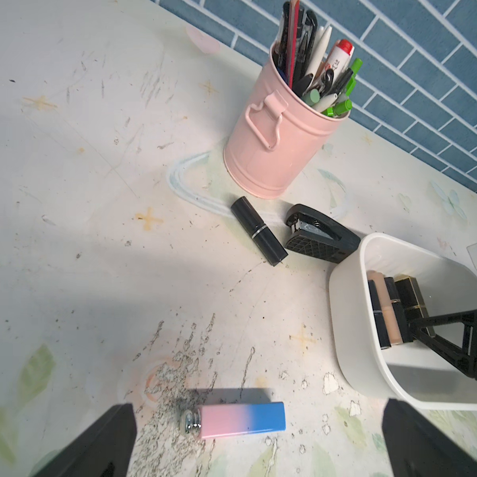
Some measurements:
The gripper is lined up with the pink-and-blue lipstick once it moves 27mm to the left and 97mm down.
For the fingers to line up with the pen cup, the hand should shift 22mm to the right.
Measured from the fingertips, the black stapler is 227mm away.
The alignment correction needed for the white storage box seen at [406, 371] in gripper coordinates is 178mm to the right and 174mm down.
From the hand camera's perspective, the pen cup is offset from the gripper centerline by 72mm up.
